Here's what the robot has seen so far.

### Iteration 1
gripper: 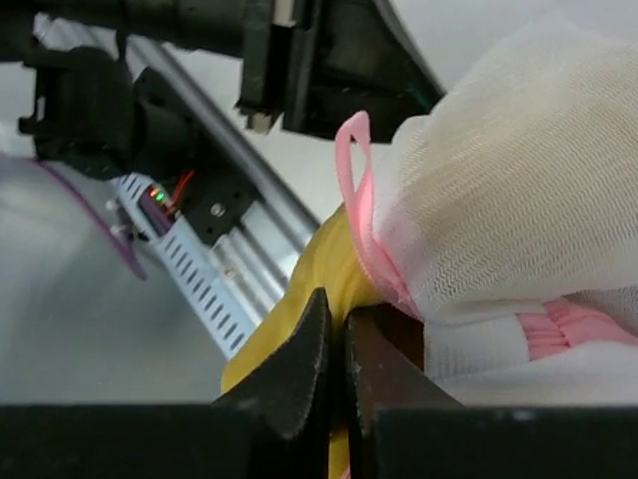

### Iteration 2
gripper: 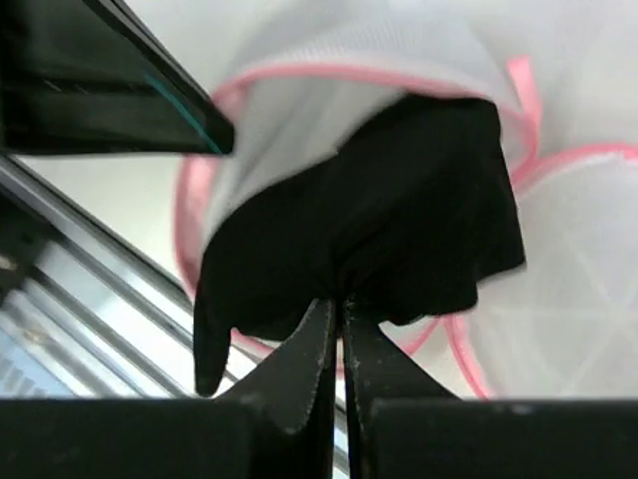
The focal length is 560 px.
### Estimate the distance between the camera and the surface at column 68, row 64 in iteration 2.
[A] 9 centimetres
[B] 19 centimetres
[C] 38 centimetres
B

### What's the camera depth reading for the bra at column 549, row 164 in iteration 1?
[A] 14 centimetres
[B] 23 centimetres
A

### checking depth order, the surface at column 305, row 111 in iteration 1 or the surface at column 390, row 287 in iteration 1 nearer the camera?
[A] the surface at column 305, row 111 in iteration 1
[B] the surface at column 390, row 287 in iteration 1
B

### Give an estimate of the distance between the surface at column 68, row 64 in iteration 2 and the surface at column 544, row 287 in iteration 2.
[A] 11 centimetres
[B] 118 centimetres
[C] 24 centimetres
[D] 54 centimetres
C

